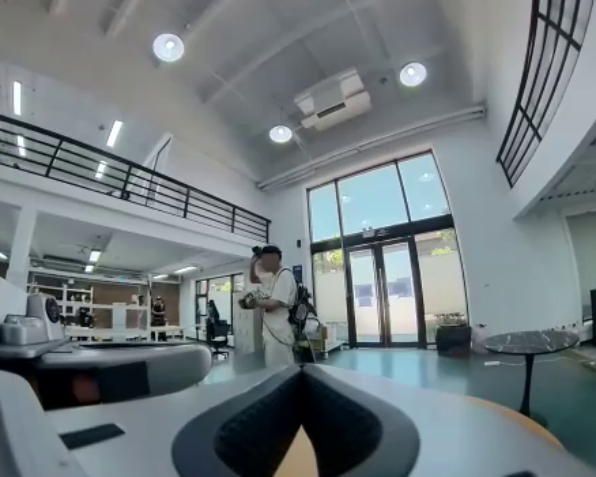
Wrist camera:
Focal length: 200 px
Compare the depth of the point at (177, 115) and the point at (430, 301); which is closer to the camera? The point at (430, 301)
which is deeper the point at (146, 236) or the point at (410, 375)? The point at (146, 236)
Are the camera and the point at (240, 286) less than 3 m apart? No
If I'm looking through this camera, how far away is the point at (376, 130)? Approximately 4.37 m
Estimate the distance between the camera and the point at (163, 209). Approximately 3.75 m
